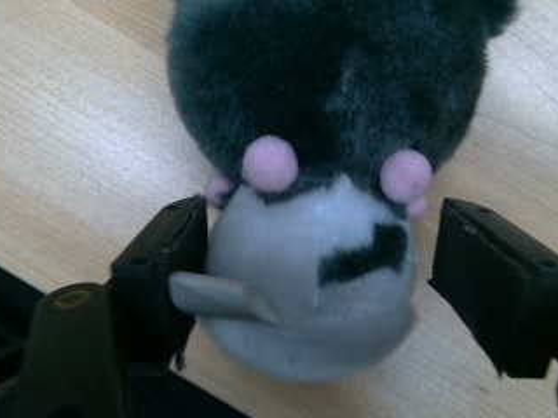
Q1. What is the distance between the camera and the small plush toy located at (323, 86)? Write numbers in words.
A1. six centimetres

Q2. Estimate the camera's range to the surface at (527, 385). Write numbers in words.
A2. twelve centimetres

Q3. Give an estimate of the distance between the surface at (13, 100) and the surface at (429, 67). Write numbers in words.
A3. thirteen centimetres

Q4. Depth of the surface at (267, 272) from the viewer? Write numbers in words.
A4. six centimetres

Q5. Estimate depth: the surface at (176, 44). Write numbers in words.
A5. eight centimetres

